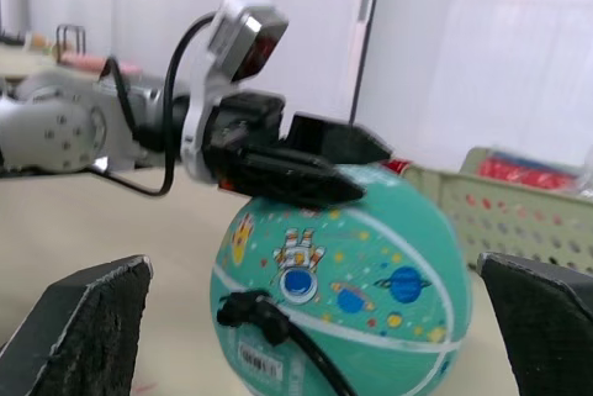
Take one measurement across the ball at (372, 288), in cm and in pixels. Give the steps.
Real span ≈ 15.1 cm
Edges: (221, 344), (461, 256)
Apparent span = √((461 - 221)² + (344 - 256)²) = 256 px
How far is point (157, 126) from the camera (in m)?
0.305
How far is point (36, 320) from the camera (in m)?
0.068
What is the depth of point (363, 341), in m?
0.252
